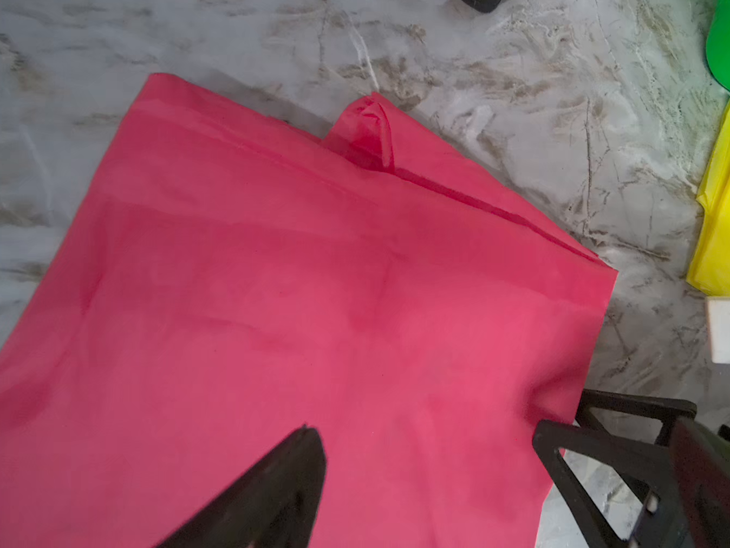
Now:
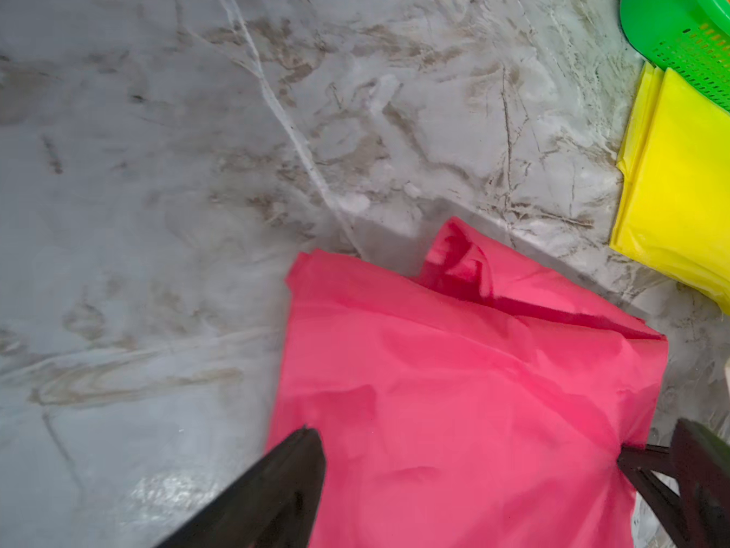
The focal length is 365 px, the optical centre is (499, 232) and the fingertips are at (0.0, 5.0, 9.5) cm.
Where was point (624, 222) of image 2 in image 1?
[703, 256]
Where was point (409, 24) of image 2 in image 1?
[505, 60]
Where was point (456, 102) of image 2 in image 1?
[542, 132]
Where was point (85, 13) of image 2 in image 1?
[255, 53]
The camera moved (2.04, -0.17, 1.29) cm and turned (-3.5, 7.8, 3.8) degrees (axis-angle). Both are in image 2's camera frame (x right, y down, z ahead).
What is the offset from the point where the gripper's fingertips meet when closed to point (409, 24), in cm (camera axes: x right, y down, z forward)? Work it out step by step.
Same point in image 1: (505, 60)
Lens distortion: small
With the camera's turn undone = (505, 60) rotated by (3.5, -7.8, -3.8) degrees = (442, 32)
Shift in x = 442 - 409 = 33 px
Pixels from centre = 442 - 499 = -57 px
Depth = (focal length * move right - pixels from centre * move ahead) / shift = (365 * 2.04 - (-57) * 1.29) / 33 = (744.6 - (-73.53)) / 33 = 818.13 / 33 = 24.8 cm
Right of the camera ~ -6.1 cm
Down from the camera ~ -13.3 cm
From the fingertips = (right, down, depth) - fingertips = (-6.1, -13.3, 24.8) - (0.0, 5.0, 9.5) = (-6.1, -18.3, 15.3) cm
Between the fingers? no
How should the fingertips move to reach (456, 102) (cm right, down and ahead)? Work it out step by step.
Same point in image 1: (542, 132)
Lens distortion: small
With the camera's turn undone = (542, 132) rotated by (3.5, -7.8, -3.8) degrees = (485, 107)
Shift in x = 485 - 456 = 29 px
Pixels from centre = 485 - 499 = -14 px
Depth = (focal length * move right - pixels from centre * move ahead) / shift = (365 * 2.04 - (-14) * 1.29) / 29 = (744.6 - (-18.06)) / 29 = 762.66 / 29 = 26.3 cm
Right of the camera ~ -3.0 cm
Down from the camera ~ -8.8 cm
From the fingertips = (right, down, depth) - fingertips = (-3.0, -8.8, 26.3) - (0.0, 5.0, 9.5) = (-3.0, -13.8, 16.8) cm
Between the fingers? no
